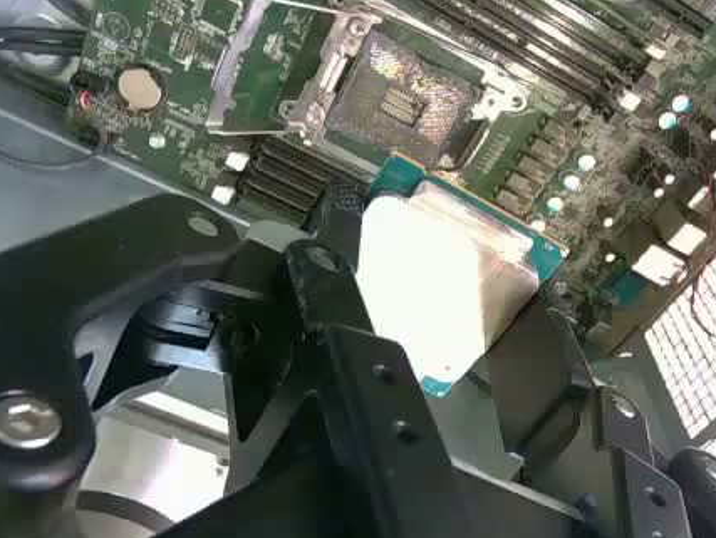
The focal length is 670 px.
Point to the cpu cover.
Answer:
(232,64)

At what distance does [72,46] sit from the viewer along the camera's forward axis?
12.97 inches

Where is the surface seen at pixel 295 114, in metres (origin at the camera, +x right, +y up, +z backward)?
(-0.029, 0.073, -0.323)

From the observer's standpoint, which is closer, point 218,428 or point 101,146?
point 218,428

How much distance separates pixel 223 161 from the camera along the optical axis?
34.6cm

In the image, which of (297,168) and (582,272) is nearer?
(297,168)

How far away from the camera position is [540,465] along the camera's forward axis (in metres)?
0.116

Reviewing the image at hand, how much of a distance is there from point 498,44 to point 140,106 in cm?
17.2

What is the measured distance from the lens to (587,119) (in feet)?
1.048

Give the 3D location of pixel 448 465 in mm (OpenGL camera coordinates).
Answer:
(10, -22, -74)

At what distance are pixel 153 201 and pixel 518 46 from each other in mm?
242

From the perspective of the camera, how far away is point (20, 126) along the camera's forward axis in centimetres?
33.0

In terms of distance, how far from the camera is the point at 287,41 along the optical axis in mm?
311

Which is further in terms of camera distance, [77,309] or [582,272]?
[582,272]

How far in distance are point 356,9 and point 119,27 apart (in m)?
0.109

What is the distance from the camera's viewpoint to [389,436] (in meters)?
0.074

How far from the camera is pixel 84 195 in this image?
12.38 inches

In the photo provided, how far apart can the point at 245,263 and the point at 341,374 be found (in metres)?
0.035
